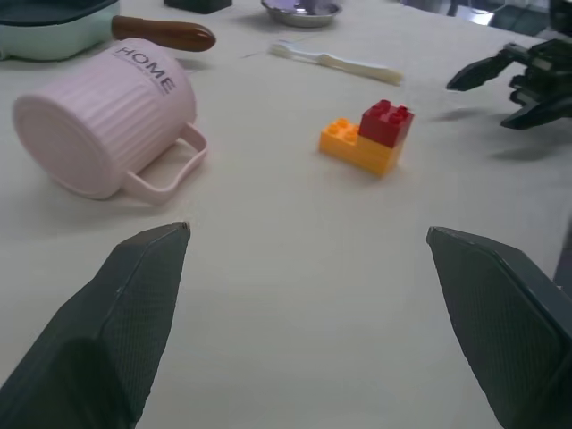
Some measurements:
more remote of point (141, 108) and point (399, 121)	Point (399, 121)
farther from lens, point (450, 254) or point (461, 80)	Point (461, 80)
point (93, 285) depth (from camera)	6.4 cm
